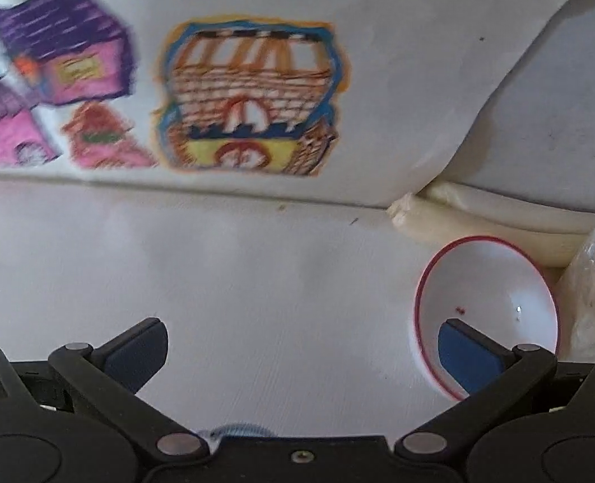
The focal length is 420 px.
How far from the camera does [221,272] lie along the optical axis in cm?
22.1

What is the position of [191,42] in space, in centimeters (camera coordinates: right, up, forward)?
(-4.0, 7.5, 14.2)

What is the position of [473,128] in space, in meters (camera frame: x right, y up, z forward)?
(0.085, 0.054, 0.185)

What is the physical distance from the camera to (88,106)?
16.9 centimetres

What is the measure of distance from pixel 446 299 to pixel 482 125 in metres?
0.096

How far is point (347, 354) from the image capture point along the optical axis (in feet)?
0.700

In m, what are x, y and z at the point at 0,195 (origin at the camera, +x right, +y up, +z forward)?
(-0.188, 0.027, 0.216)

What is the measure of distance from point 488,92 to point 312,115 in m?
0.079

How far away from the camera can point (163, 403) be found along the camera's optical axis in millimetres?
191

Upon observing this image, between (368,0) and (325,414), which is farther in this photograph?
(325,414)

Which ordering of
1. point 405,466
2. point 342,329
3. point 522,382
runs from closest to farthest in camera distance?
1. point 405,466
2. point 522,382
3. point 342,329

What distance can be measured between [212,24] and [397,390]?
19.3cm

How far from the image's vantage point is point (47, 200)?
22.0cm

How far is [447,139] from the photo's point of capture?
18.8cm

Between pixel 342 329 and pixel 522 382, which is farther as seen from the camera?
pixel 342 329

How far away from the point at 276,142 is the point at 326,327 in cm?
9.8

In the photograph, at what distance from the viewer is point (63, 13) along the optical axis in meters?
0.120

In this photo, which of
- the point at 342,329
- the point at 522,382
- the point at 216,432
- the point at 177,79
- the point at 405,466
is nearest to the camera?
the point at 405,466

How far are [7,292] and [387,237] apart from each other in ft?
0.737

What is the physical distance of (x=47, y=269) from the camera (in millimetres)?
206

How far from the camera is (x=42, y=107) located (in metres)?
0.166

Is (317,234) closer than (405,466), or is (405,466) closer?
(405,466)

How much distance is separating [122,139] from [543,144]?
0.217 metres
